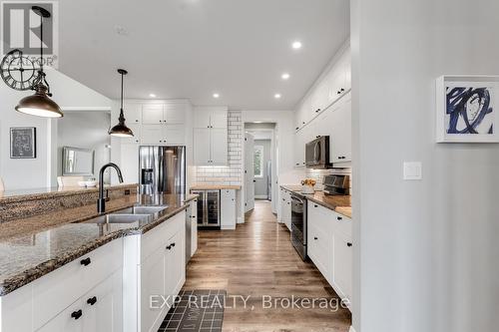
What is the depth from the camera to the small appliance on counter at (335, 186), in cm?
323.8
